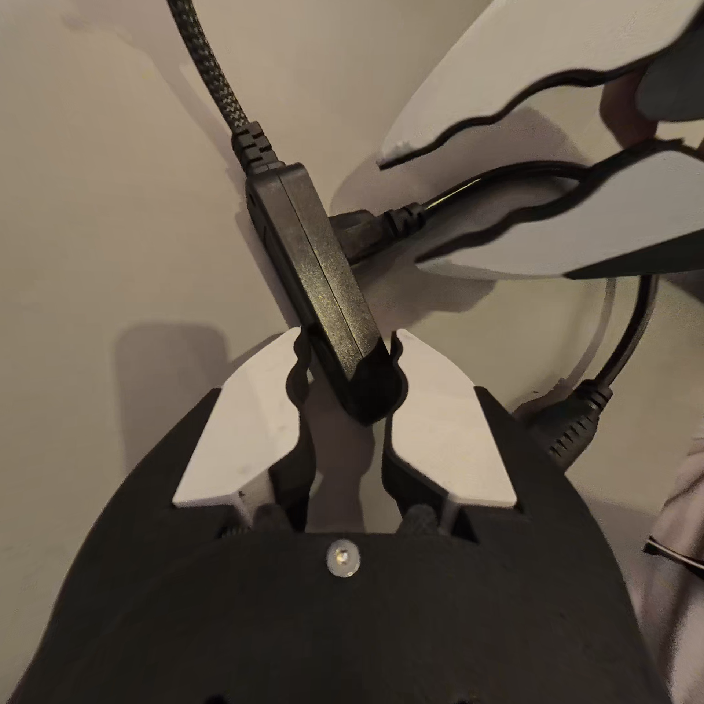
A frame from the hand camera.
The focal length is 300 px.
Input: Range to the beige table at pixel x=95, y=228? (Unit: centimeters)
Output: About 13.3 cm.
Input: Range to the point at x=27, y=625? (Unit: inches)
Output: About 5.3 in.
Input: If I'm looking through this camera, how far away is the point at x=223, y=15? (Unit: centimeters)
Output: About 14.1 cm.
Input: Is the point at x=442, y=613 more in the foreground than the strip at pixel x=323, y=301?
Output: Yes.
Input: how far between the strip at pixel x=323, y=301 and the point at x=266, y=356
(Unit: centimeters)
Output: About 3.3 cm.
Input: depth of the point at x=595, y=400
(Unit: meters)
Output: About 0.182 m.
